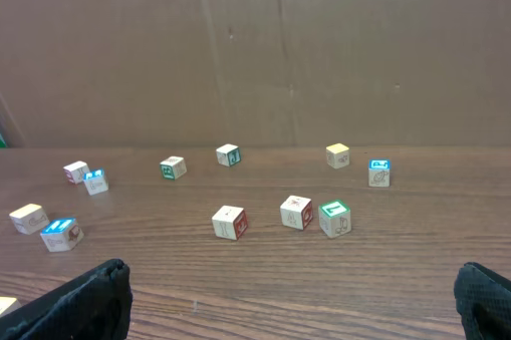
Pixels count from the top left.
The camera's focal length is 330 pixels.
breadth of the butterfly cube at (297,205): 1.6 inches.
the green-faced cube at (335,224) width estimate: 1.4 inches.
